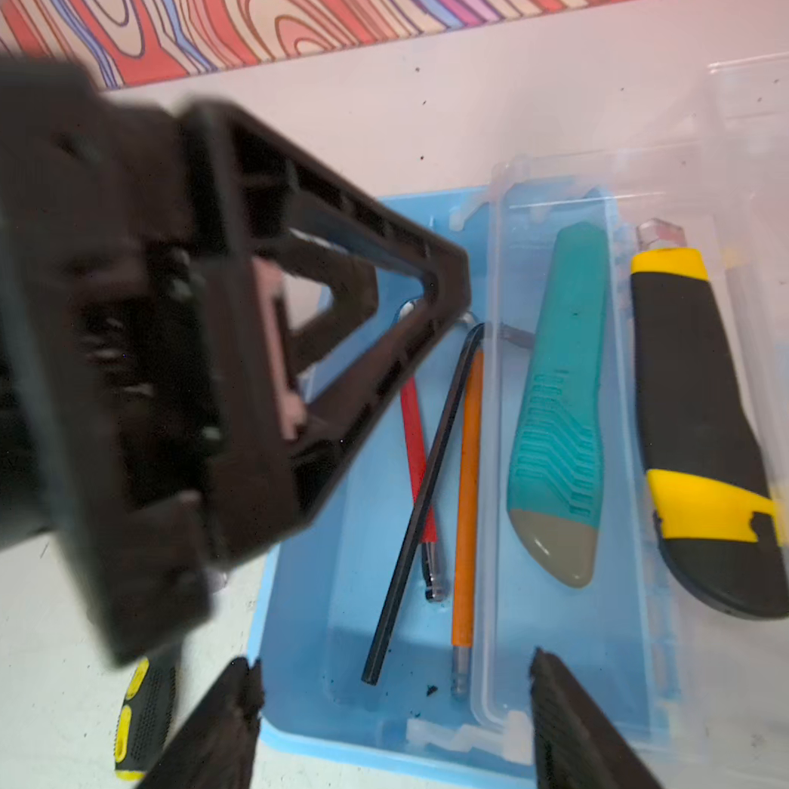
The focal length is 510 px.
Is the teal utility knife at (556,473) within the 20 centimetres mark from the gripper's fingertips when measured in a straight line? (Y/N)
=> Y
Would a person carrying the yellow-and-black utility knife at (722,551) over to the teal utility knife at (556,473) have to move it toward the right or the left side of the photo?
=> left
